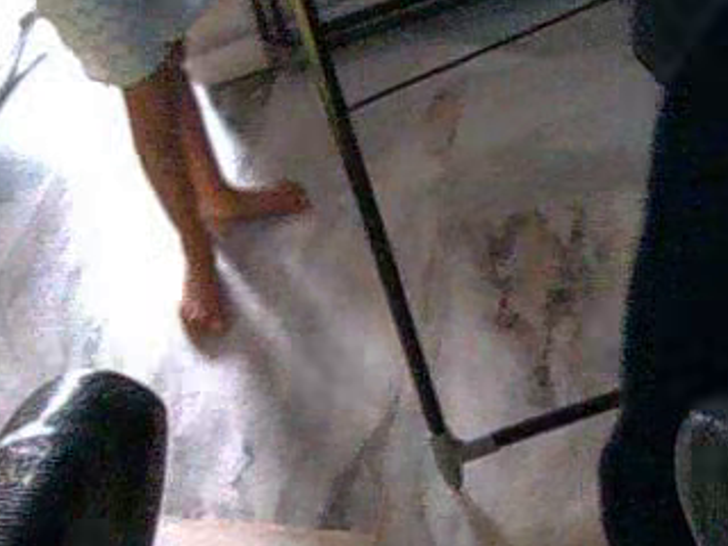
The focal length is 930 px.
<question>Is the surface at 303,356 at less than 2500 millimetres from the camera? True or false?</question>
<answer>true</answer>
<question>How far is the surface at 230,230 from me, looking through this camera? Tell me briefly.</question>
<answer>Close to 1197 millimetres.</answer>
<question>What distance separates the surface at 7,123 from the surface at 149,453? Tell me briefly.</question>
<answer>Best guess: 1518 millimetres.</answer>
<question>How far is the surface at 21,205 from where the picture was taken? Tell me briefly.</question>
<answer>Depth: 1331 millimetres.</answer>
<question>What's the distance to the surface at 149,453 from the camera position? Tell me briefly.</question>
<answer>Roughly 91 millimetres from the viewpoint.</answer>
